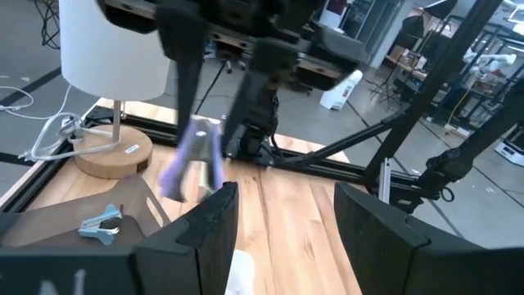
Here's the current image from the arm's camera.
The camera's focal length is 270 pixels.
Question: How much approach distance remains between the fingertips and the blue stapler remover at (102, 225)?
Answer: Approx. 23 cm

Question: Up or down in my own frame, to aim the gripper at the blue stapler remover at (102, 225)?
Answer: Down

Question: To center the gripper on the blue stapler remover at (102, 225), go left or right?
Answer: Left

